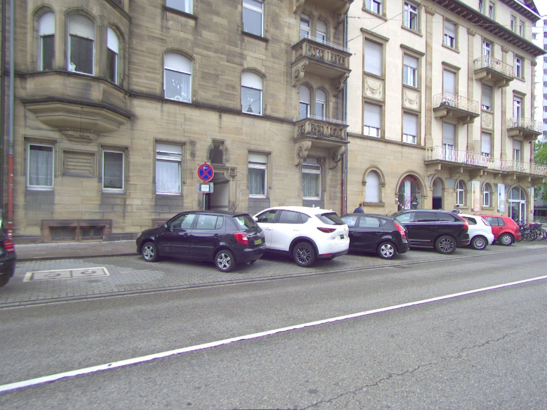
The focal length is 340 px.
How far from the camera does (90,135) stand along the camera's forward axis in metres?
12.0

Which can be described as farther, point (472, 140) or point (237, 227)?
point (472, 140)

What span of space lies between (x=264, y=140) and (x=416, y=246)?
8142mm

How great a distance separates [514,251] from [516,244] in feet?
10.2

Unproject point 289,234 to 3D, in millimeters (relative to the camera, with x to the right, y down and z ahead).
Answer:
(452, 834, 9942)

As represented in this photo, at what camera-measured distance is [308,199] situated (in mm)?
17473

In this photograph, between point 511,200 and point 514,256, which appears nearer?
point 514,256

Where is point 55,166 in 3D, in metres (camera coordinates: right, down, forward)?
(-7.55, -1.27, 11.49)

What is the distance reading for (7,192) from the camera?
10.7 metres

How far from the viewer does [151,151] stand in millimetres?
13292

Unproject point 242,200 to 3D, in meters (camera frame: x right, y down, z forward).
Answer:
(-1.44, -0.20, 15.44)

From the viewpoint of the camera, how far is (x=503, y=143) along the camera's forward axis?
28662mm

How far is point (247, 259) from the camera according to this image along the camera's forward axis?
8.83m

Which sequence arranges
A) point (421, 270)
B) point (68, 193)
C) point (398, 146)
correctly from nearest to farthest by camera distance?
point (421, 270) < point (68, 193) < point (398, 146)

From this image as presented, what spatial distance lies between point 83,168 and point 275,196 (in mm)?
8280

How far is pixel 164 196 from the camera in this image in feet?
44.4

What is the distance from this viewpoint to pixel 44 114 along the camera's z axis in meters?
11.1

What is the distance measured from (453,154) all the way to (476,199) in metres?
5.52

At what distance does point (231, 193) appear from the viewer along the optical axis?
15258 millimetres

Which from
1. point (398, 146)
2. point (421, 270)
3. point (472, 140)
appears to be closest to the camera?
point (421, 270)

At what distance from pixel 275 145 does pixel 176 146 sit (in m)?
4.76

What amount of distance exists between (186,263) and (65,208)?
572 centimetres

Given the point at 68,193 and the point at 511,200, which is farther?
the point at 511,200
